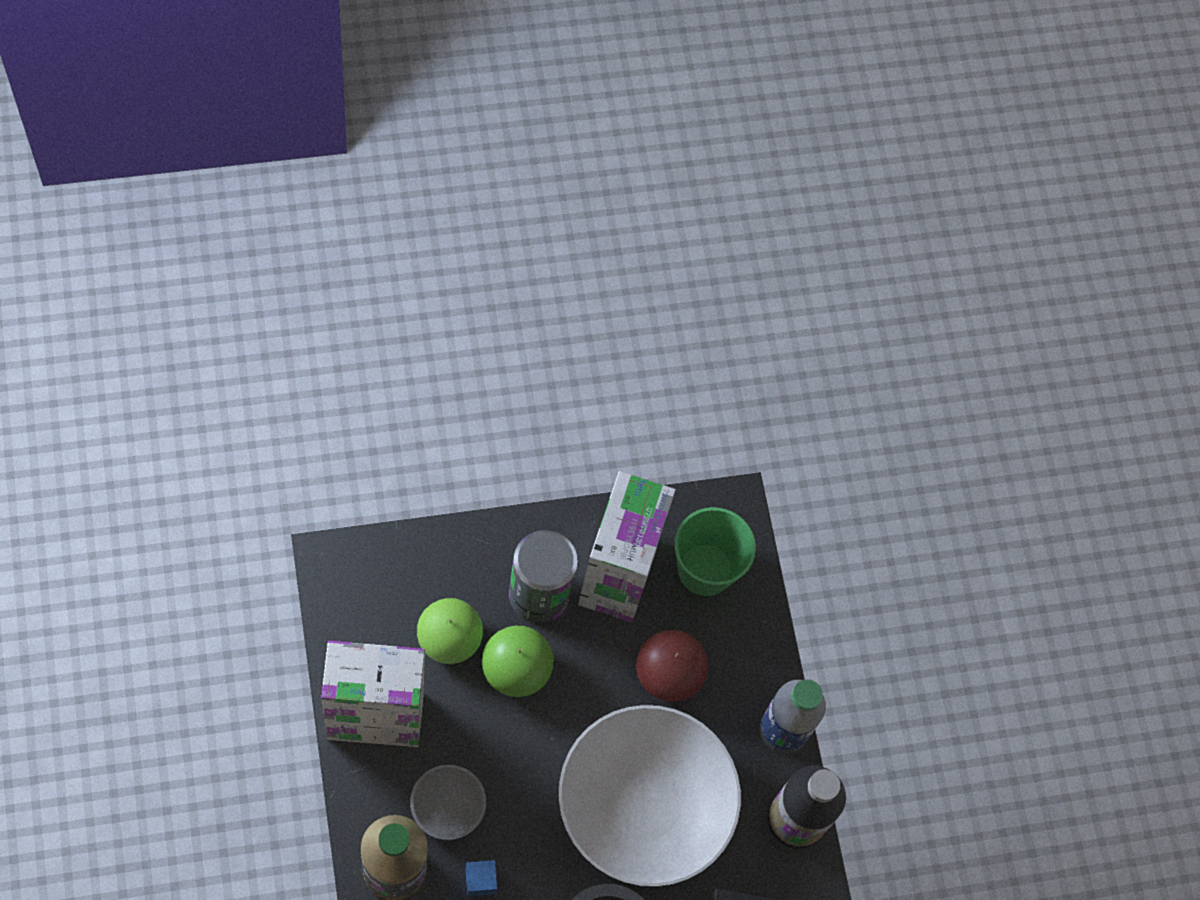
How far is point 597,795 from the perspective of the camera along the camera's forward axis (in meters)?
2.24

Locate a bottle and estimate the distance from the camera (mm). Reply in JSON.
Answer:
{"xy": [793, 715], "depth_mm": 2173}

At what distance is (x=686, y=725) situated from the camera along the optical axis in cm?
224.2

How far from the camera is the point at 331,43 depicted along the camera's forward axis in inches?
118.63

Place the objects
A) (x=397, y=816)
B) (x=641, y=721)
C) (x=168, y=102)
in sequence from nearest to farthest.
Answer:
(x=397, y=816), (x=641, y=721), (x=168, y=102)

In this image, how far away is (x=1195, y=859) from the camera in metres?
3.01

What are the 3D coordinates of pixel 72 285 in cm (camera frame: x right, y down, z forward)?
(-79.0, -24.6, 319.0)

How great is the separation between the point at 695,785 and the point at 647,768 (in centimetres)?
5.4

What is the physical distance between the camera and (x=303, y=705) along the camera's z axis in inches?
117.47

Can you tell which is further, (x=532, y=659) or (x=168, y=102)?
(x=168, y=102)

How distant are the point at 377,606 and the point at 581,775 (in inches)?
11.35

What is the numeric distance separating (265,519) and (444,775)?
3.091 feet

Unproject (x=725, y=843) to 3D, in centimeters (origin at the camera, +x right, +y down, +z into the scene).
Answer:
(12.9, 40.4, 218.5)

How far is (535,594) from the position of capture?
7.268ft

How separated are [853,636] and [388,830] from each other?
1184 millimetres

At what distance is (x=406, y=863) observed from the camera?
207.8cm

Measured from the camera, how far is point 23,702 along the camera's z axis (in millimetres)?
2952

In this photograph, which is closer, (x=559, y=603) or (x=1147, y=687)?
(x=559, y=603)
